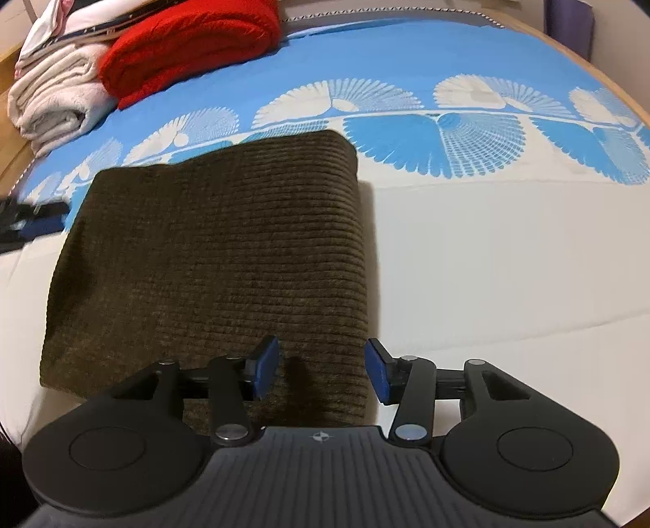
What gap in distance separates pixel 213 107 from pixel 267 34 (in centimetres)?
33.9

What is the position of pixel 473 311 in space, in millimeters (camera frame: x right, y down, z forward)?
(127, 32, 234)

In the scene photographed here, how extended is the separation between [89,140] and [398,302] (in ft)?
3.424

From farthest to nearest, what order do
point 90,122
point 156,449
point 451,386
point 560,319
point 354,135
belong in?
point 90,122 > point 354,135 > point 560,319 > point 451,386 > point 156,449

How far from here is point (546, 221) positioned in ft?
0.872

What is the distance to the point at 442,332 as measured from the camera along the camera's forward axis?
9.07 inches

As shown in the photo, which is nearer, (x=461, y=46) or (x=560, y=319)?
(x=560, y=319)

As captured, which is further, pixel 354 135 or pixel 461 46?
pixel 461 46

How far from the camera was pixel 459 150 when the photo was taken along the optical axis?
347 millimetres

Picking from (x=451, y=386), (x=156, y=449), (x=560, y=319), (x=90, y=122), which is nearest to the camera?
(x=156, y=449)

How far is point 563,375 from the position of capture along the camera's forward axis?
7.28 inches

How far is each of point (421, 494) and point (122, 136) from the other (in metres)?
0.882

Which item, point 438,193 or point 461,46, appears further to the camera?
point 461,46

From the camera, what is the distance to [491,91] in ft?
1.398

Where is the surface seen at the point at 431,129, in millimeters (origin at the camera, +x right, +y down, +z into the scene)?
(154, -205, 379)

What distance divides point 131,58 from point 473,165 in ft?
3.143

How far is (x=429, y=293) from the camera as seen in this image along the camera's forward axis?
9.90 inches

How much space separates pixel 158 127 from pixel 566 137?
32.17 inches

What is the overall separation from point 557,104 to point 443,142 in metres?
0.330

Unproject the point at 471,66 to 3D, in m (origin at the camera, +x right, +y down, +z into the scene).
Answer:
(0.325, -0.455, 0.496)

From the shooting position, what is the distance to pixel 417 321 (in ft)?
0.789

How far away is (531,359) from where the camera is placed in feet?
0.657

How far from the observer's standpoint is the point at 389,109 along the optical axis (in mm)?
423
